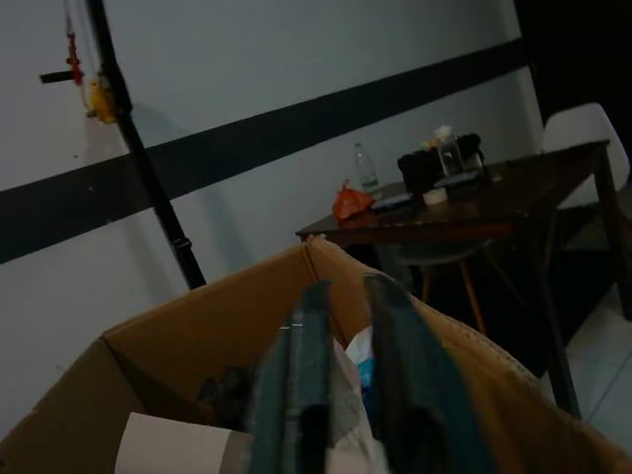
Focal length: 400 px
The point at <435, 212> is at a depth of 987 mm.
The point at <353, 201> sits deeper in the scene than the point at <300, 382>, by 1239 mm.
The point at <426, 369> has a depth from the camera of 71 mm.
The distance between the lens and the point at <298, 312> is 87 mm.
From the look of it, the point at <325, 379> is 70 mm from the camera.
From where the picture was taken, the point at <438, 365> is about 72 mm away.
